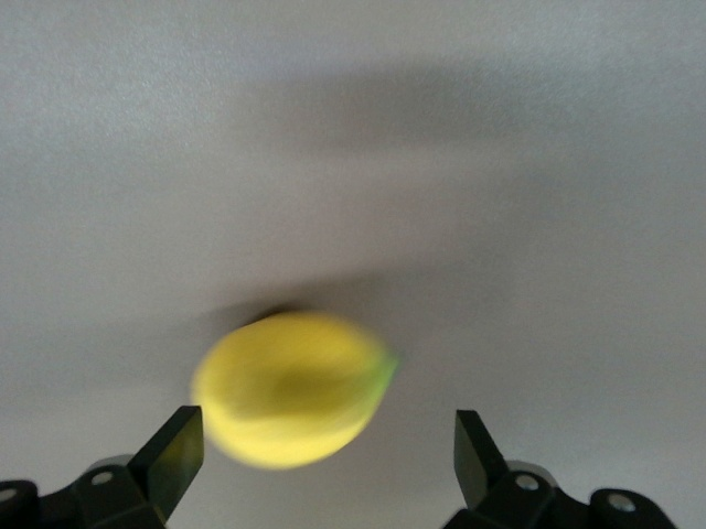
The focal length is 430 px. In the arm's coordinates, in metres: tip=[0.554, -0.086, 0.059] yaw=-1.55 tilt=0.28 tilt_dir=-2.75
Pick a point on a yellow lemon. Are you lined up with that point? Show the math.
Yellow lemon: pixel (295, 382)
Going straight down, the gripper lands at: (328, 409)
Error right in the picture ≈ -0.013 m
Error up in the picture ≈ 0.010 m
Picture right, in the arm's axes = (cos(yaw), sin(yaw)) = (cos(-1.55), sin(-1.55)) = (0.021, -1.000)
Picture up, in the arm's axes = (-sin(yaw), cos(yaw)) = (1.000, 0.021)
Move = error right · picture right + error up · picture up = -0.013 · (0.021, -1.000) + 0.010 · (1.000, 0.021) = (0.010, 0.013) m
New position = tip + move = (0.554, -0.086) + (0.010, 0.013) = (0.564, -0.073) m
Distance to move = √(0.010² + 0.013²) = 0.016 m
Lined up (within 0.02 m)? 0.016 < 0.02, so yes
